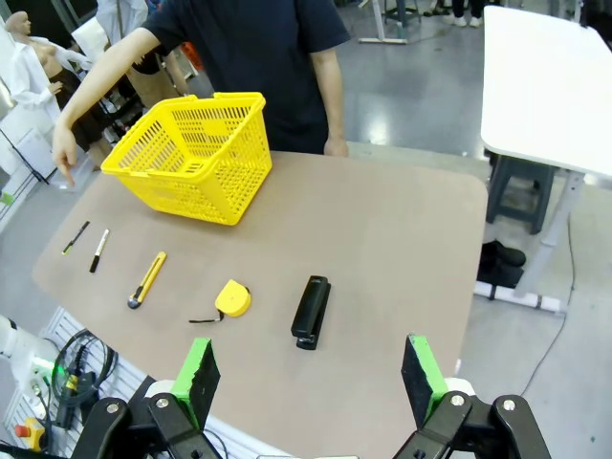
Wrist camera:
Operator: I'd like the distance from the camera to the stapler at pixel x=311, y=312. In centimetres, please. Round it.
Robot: 53 centimetres.
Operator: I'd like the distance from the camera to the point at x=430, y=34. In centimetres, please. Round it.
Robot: 297 centimetres.
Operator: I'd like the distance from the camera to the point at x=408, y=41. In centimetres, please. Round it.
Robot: 295 centimetres.
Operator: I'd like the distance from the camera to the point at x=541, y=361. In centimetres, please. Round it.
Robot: 116 centimetres.
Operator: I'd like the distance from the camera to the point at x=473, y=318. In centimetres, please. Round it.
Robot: 137 centimetres.
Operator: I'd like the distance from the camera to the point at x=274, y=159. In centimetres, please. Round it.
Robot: 83 centimetres.
